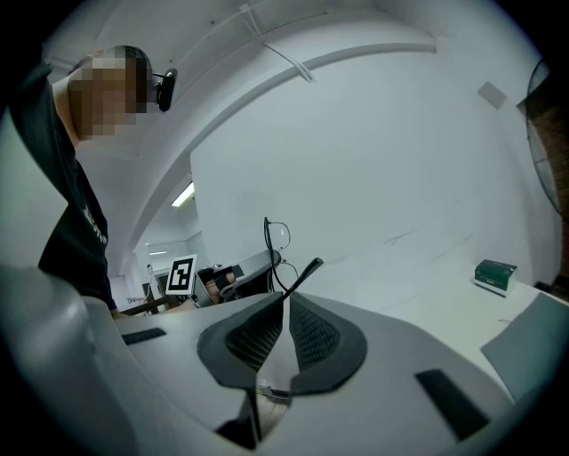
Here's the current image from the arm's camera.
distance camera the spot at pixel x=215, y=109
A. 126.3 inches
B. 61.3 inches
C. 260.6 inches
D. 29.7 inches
D

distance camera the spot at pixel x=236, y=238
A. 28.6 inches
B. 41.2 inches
A

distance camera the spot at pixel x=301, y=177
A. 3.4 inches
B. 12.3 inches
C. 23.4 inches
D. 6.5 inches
C

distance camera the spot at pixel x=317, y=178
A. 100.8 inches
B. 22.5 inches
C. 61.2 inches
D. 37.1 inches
B

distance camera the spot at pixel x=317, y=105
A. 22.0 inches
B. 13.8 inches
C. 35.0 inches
A

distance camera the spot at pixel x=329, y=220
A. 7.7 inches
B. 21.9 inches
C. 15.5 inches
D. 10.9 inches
B

